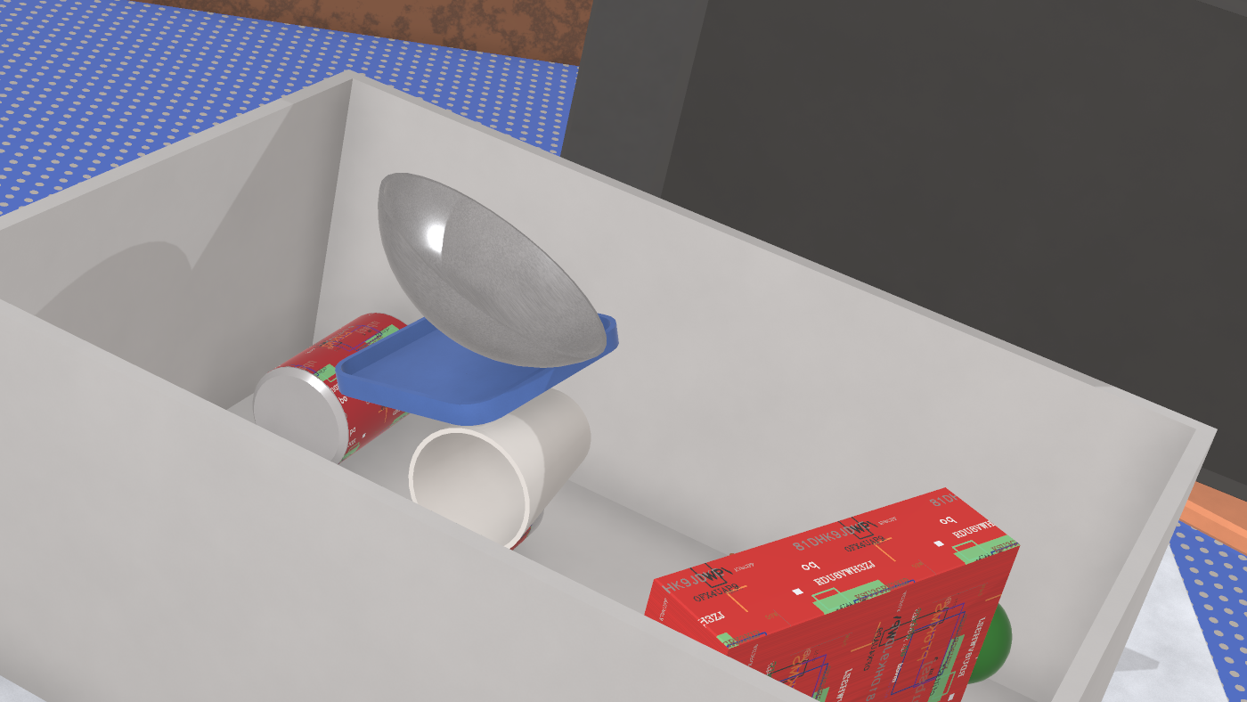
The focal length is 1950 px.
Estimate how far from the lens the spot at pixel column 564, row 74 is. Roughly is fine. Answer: 429 centimeters
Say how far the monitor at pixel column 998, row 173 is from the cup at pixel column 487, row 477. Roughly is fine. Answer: 39 centimeters
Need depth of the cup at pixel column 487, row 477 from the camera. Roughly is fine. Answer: 118 centimeters
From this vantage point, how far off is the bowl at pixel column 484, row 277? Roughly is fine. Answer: 119 centimeters
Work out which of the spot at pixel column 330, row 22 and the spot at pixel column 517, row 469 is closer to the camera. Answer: The spot at pixel column 517, row 469
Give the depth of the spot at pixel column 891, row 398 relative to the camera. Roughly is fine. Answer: 119 centimeters
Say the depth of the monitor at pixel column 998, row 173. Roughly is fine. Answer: 126 centimeters
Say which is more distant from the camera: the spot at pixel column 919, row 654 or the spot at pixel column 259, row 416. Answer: The spot at pixel column 259, row 416
